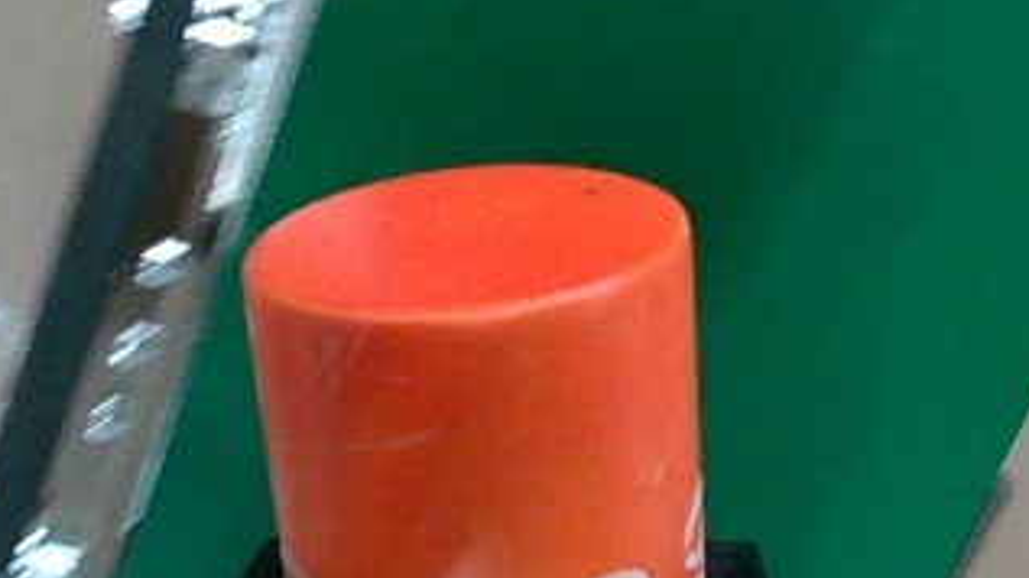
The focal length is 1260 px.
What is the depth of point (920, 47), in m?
0.208
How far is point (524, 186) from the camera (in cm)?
15.0
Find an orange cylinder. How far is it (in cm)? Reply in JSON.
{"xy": [475, 336], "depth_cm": 11.1}
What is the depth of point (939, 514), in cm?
23.5
